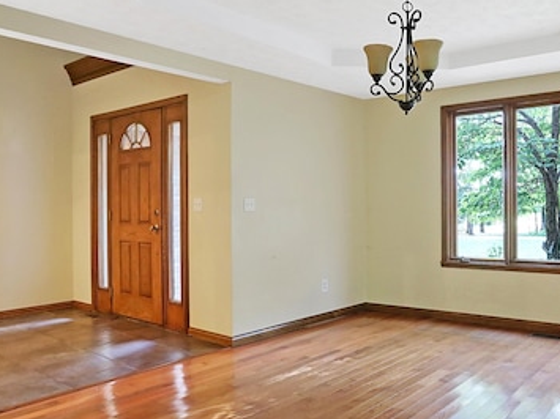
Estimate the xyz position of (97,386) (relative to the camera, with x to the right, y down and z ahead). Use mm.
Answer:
(-1165, 1158, 3769)

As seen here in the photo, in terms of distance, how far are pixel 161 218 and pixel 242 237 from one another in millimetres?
1037

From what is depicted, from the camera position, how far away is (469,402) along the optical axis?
9.89ft

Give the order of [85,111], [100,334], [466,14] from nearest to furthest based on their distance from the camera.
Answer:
1. [466,14]
2. [100,334]
3. [85,111]

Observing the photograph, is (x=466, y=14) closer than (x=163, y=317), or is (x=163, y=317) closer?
(x=466, y=14)

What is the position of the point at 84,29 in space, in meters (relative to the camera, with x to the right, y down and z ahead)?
(-1.26, -1.20, 3.72)

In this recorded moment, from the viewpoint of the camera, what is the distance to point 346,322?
17.5 feet

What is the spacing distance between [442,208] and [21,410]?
12.5 ft

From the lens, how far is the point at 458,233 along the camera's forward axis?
5.20 metres

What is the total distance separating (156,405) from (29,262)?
11.7ft

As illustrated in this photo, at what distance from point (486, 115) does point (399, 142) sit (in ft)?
3.25

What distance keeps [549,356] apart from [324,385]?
177 cm

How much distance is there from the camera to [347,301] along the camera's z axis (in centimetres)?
570

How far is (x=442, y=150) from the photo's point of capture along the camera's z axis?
17.1 feet

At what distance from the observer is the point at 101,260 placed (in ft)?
20.5

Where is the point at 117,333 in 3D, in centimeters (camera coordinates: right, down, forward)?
(-144, 112, 520)

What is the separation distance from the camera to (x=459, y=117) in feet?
16.9

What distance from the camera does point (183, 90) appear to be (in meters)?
5.00

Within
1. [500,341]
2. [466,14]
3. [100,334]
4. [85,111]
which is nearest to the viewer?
[466,14]

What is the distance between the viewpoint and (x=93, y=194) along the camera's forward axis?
627 cm

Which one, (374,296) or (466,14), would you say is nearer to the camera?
(466,14)

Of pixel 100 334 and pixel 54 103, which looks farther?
pixel 54 103

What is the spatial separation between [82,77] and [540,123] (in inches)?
195
